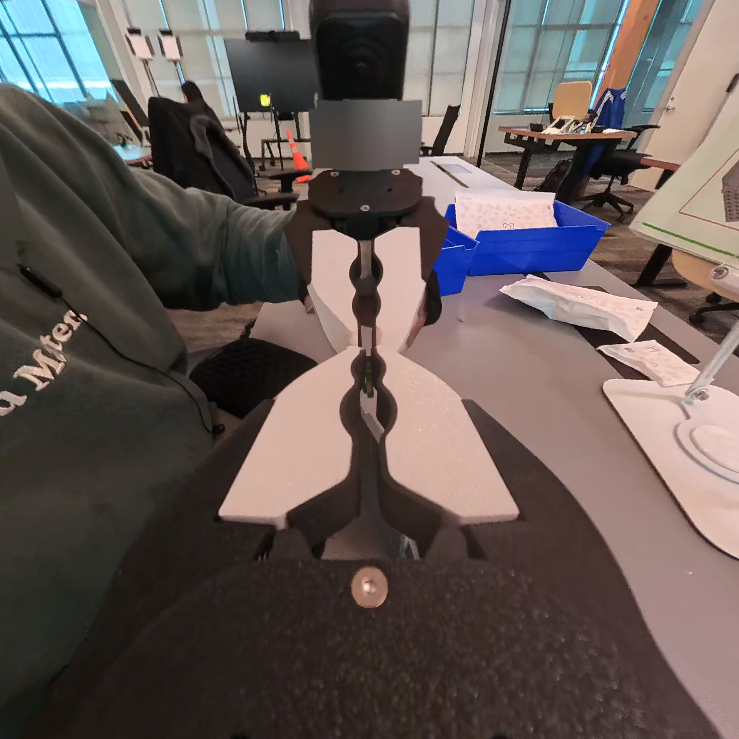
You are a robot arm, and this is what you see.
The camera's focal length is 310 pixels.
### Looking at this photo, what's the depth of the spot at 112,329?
Its depth is about 0.263m.

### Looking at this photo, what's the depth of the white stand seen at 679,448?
Its depth is about 0.344m.

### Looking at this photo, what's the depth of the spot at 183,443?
Its depth is about 0.281m.

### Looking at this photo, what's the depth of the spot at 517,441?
Its depth is about 0.081m.

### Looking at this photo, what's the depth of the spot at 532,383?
Its depth is about 0.431m.

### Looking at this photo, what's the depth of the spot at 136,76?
Its depth is about 4.775m.

